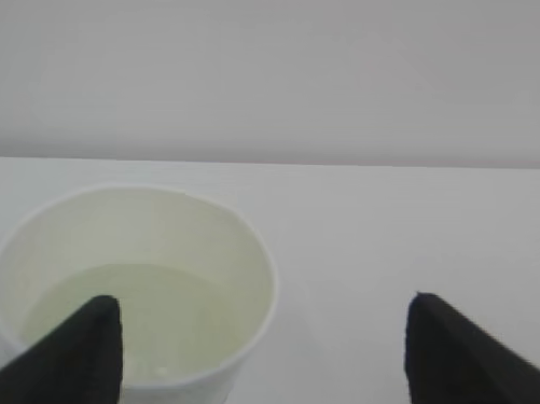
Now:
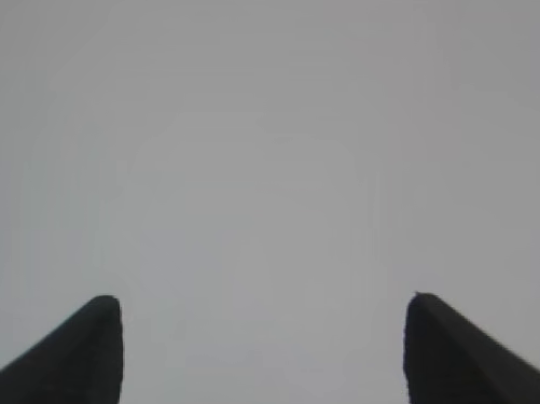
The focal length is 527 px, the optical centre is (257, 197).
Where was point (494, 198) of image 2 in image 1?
out of view
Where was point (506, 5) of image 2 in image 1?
out of view
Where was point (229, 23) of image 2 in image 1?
out of view
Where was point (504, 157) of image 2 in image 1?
out of view
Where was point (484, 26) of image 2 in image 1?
out of view
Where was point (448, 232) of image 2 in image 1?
out of view
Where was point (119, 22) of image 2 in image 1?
out of view
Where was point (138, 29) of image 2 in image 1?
out of view
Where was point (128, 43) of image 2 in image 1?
out of view
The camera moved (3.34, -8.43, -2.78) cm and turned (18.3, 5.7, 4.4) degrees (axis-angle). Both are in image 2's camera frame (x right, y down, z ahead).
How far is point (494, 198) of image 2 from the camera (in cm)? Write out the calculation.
Match in image 1: out of view, so can't triangulate
Depth by eye ≈ 39.5 cm
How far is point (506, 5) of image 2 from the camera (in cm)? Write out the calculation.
Match in image 1: out of view, so can't triangulate
Depth by eye ≈ 36.9 cm
